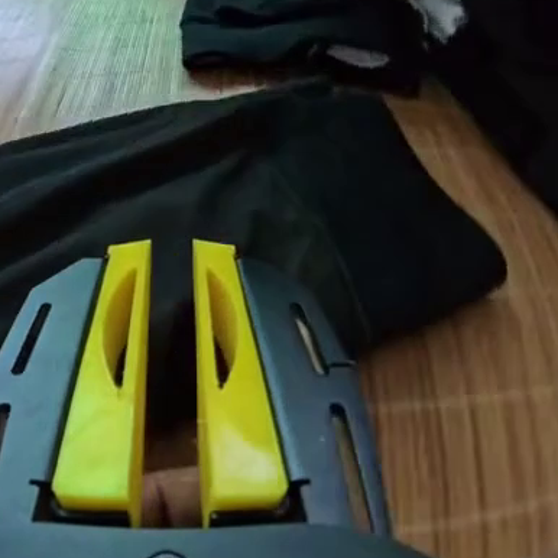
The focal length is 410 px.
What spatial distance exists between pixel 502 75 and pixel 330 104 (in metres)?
0.249

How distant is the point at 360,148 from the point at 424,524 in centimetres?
31.4

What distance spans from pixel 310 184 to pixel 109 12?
0.497m

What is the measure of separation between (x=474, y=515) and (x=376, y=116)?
36.0 cm

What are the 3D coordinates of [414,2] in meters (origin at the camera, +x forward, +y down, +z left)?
(0.495, -0.381, -0.214)

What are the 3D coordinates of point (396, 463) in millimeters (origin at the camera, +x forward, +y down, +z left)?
(276, 130, -90)

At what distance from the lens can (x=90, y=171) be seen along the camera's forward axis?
1.030ft

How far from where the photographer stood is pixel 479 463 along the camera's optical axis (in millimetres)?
280

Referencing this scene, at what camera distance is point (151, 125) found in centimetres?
37.4

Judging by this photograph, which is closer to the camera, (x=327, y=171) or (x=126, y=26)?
(x=327, y=171)

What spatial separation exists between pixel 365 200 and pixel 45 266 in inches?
10.24

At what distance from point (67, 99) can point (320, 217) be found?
1.139 feet

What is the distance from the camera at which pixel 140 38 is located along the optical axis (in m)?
0.499

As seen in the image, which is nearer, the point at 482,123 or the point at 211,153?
the point at 211,153

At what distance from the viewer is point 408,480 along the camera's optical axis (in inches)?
10.66

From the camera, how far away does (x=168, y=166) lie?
33.5 cm

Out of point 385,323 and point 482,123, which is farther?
point 482,123

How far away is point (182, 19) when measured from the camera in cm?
50.4

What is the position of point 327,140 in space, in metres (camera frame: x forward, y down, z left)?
(0.372, -0.128, -0.049)

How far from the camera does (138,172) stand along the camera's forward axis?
0.326 meters

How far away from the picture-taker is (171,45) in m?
0.494
